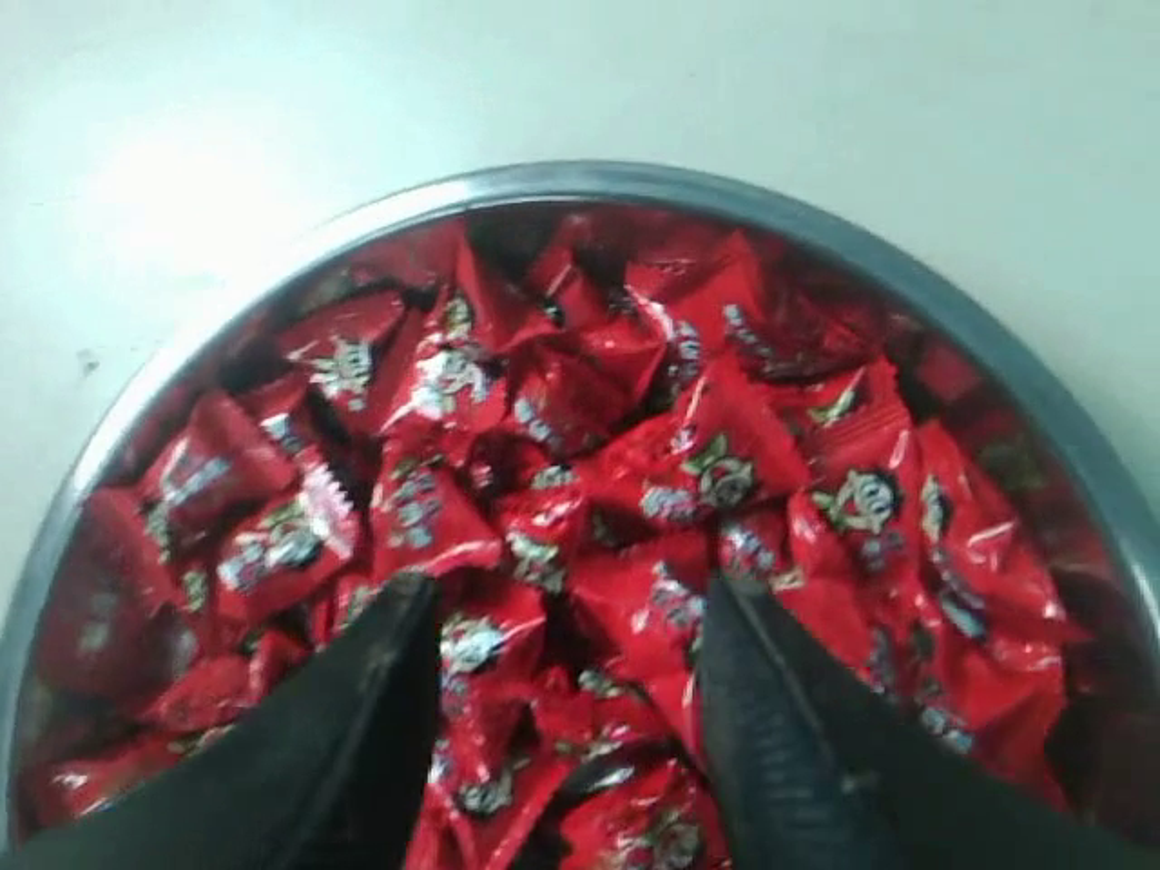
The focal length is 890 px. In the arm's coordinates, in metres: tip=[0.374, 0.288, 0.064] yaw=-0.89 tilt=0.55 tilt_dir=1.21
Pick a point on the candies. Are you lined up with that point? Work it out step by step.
Candies: pixel (698, 464)
Where the gripper would land: (642, 601)
Error right in the picture ≈ 0.010 m
Error up in the picture ≈ 0.024 m
Picture right, in the arm's axes = (cos(yaw), sin(yaw)) = (cos(-0.89), sin(-0.89)) = (0.629, -0.777)
Picture up, in the arm's axes = (-sin(yaw), cos(yaw)) = (0.777, 0.629)
Move = error right × picture right + error up × picture up = 0.010 × (0.629, -0.777) + 0.024 × (0.777, 0.629) = (0.025, 0.007) m
Target = tip + move = (0.374, 0.288) + (0.025, 0.007) = (0.399, 0.295) m
Length of the move = √(0.025² + 0.007²) = 0.026 m
Lined up (within 0.02 m)? 0.026 ≥ 0.02, so no
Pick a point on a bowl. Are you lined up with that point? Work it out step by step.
Bowl: pixel (599, 180)
Where the gripper would land: (642, 601)
Error right in the picture ≈ -0.010 m
Error up in the picture ≈ 0.080 m
Picture right, in the arm's axes = (cos(yaw), sin(yaw)) = (cos(-0.89), sin(-0.89)) = (0.629, -0.777)
Picture up, in the arm's axes = (-sin(yaw), cos(yaw)) = (0.777, 0.629)
Move = error right × picture right + error up × picture up = -0.010 × (0.629, -0.777) + 0.080 × (0.777, 0.629) = (0.056, 0.058) m
Target = tip + move = (0.374, 0.288) + (0.056, 0.058) = (0.430, 0.346) m
Length of the move = √(0.056² + 0.058²) = 0.081 m
Lined up (within 0.02 m)? 0.081 ≥ 0.02, so no
